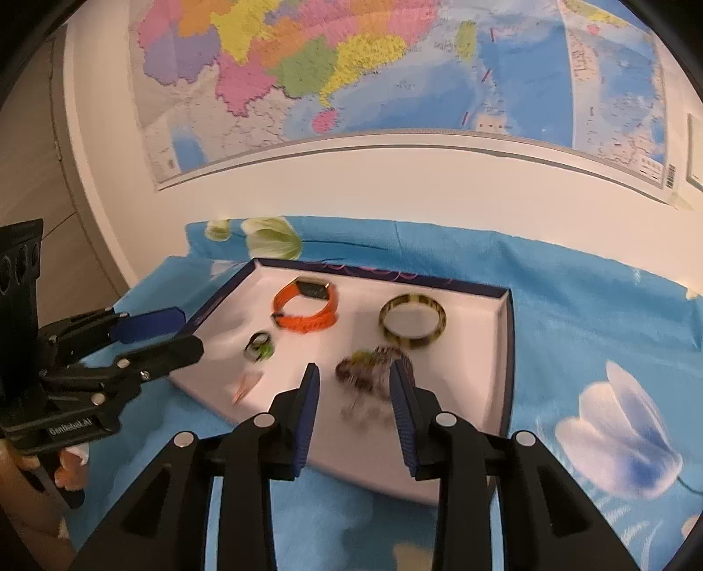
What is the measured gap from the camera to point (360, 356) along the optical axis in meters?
0.202

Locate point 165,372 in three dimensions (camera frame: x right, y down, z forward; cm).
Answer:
(-10.0, 3.7, 11.5)

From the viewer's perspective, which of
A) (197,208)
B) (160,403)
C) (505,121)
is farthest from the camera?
(197,208)

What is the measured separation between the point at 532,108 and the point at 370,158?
0.627 ft

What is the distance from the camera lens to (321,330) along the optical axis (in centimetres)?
25.1

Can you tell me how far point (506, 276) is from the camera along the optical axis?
26.1 centimetres

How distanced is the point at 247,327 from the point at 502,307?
0.253 metres

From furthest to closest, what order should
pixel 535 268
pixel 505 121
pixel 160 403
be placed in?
pixel 535 268 → pixel 160 403 → pixel 505 121

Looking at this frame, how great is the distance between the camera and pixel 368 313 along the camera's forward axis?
257mm

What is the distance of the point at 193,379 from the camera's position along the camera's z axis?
8.79 inches

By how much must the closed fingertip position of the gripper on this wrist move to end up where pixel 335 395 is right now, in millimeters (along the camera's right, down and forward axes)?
(-15, 34, 68)

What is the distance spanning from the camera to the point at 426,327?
231 millimetres

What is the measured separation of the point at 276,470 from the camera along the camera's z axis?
65mm

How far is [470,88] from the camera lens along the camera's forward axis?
0.586 ft

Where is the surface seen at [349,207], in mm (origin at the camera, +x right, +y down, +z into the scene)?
(-4, -125, 332)

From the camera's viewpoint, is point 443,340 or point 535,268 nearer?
point 443,340

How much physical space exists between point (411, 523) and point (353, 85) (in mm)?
383

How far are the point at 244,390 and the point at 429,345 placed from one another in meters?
0.162

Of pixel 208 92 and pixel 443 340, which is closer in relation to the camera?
pixel 443 340

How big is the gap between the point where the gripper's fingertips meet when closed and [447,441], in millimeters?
66

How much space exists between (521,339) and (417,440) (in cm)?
18.4

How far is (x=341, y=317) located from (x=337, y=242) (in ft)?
0.417

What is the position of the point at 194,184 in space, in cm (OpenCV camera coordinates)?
(-31.3, -23.5, 42.8)

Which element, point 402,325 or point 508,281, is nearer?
point 402,325

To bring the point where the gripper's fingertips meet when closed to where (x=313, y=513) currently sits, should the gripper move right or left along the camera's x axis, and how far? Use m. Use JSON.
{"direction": "left", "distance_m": 0.026}

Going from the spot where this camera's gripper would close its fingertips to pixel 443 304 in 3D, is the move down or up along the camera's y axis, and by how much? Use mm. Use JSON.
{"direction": "up", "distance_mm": 36}

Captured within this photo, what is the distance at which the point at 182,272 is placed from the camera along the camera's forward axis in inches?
15.69
